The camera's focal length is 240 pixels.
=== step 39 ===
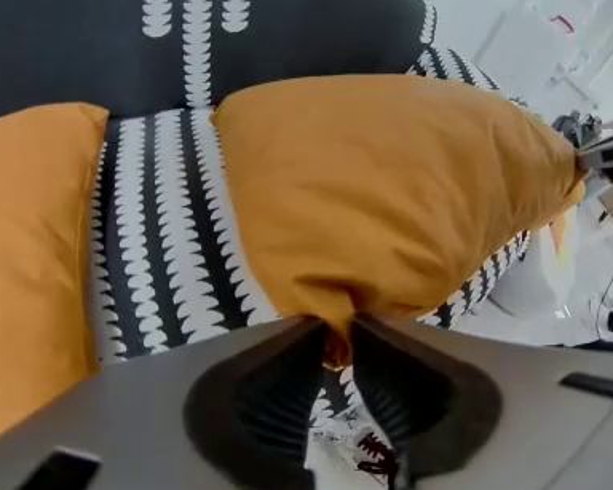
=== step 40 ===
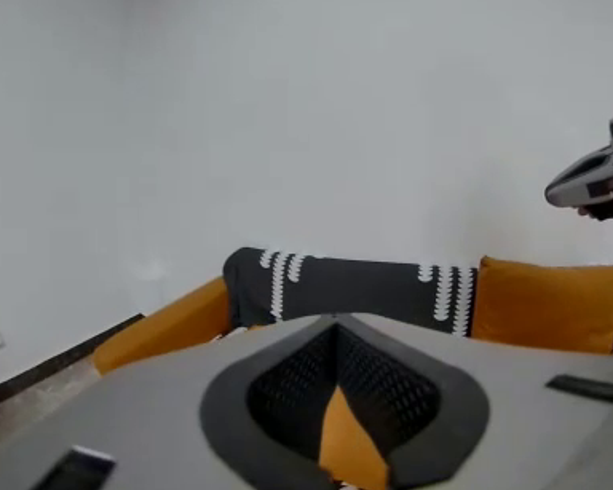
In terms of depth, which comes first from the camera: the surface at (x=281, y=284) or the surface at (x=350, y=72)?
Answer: The surface at (x=350, y=72)
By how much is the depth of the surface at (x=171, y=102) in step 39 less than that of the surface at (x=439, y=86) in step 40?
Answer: 9 inches
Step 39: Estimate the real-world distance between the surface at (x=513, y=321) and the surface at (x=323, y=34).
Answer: 41 inches
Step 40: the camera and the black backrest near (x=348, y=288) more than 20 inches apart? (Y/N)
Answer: Y
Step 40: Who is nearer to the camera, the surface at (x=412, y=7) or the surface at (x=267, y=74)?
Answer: The surface at (x=412, y=7)
